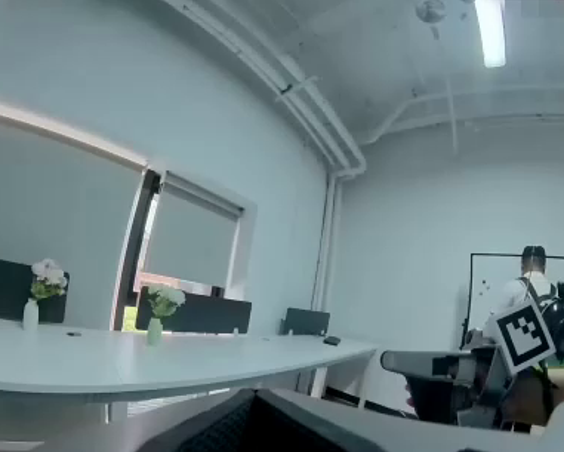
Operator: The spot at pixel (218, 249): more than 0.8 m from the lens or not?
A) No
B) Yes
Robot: B
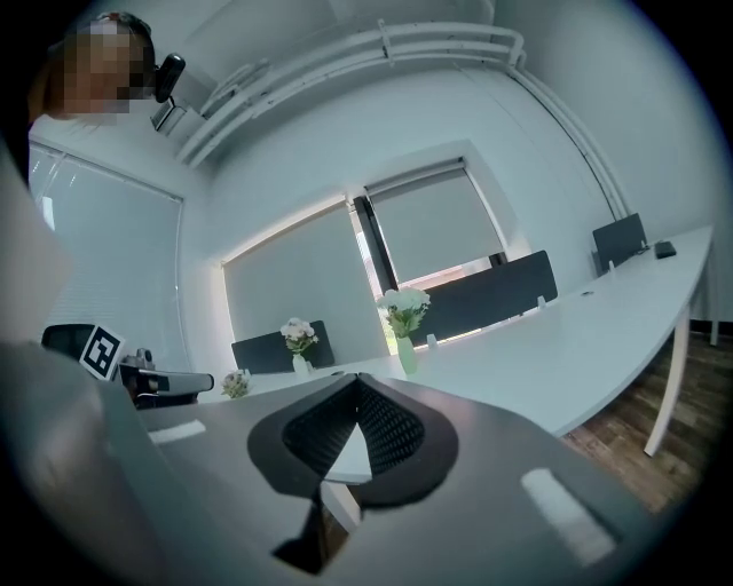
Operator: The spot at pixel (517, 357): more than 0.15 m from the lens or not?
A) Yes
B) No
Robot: A
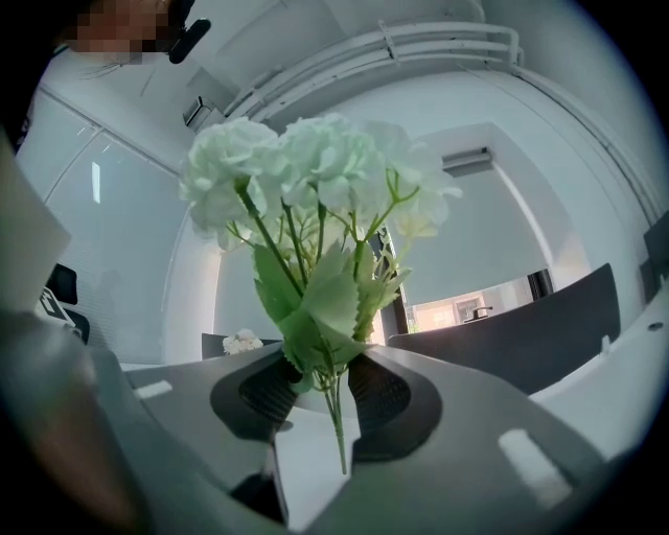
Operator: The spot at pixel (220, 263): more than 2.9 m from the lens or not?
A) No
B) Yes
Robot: A
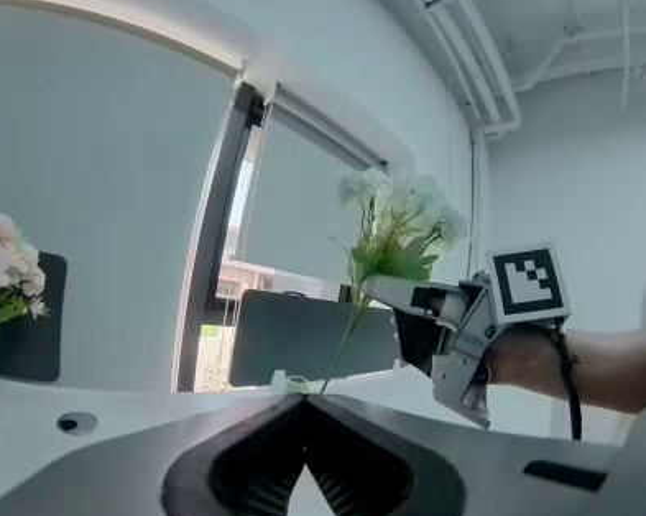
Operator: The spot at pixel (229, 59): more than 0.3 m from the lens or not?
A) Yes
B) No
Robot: A
